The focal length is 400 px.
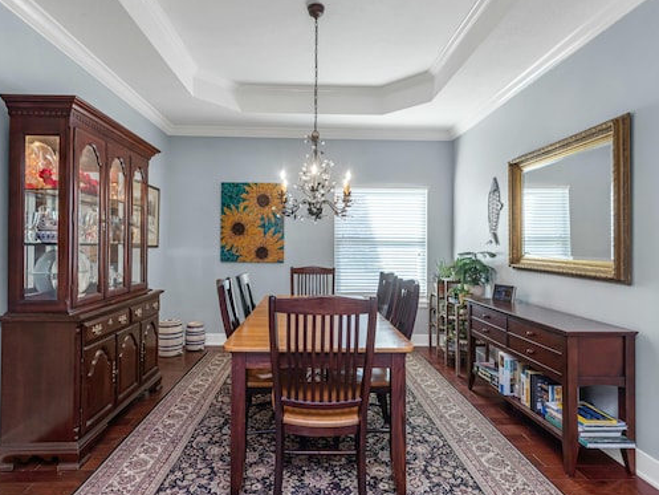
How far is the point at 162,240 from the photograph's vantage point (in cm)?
484

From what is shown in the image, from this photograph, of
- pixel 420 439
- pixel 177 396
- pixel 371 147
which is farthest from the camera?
pixel 371 147

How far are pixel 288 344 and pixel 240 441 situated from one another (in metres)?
0.63

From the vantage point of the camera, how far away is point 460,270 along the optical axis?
4.08 meters

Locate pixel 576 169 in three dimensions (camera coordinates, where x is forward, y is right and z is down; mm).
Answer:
(2890, 1741, -555)

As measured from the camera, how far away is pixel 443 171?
521cm

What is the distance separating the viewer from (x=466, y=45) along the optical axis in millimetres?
3153

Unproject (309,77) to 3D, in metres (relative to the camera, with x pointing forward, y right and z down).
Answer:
(4.10, -0.21, -1.74)

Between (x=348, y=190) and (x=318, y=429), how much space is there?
1.68 metres

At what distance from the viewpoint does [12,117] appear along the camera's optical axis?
225 centimetres

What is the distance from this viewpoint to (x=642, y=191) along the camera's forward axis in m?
2.33

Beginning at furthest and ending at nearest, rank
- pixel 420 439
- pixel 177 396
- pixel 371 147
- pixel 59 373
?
pixel 371 147, pixel 177 396, pixel 420 439, pixel 59 373

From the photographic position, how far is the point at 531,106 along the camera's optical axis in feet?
11.3

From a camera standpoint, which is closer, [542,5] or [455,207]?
[542,5]

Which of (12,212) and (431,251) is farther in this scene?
(431,251)

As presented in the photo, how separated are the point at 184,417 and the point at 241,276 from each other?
116cm

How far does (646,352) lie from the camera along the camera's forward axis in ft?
7.44

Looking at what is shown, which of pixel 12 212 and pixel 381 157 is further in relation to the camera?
pixel 381 157

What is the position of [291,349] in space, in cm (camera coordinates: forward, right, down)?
(190, -18, 48)

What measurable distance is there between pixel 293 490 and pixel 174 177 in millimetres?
4007

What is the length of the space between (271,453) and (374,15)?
307 centimetres

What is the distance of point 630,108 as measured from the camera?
2401 millimetres

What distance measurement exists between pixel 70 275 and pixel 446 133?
14.5 feet
